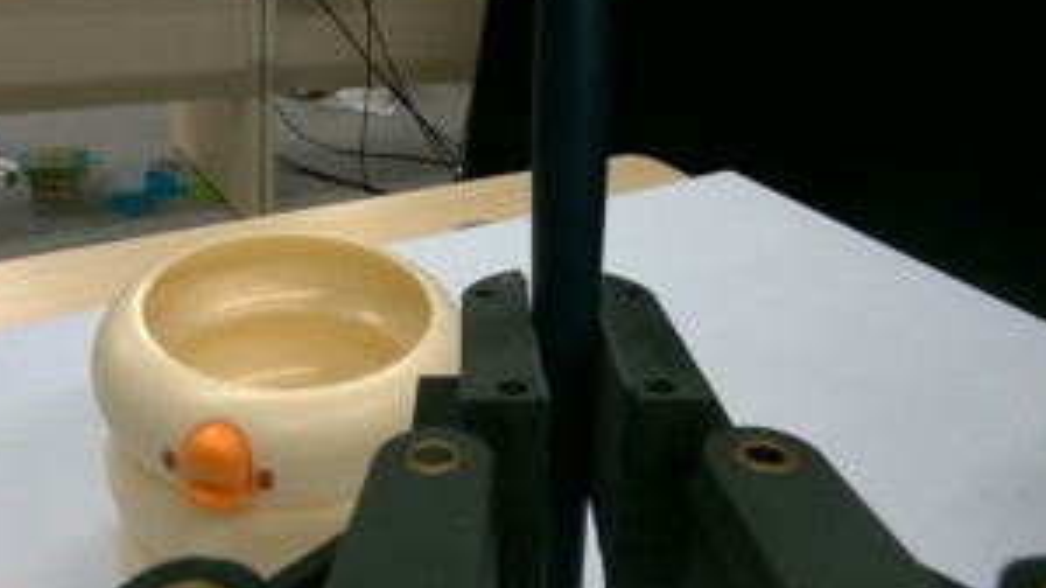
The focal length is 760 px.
Please work out how wide the orange beak-like knob is.
1.6 centimeters
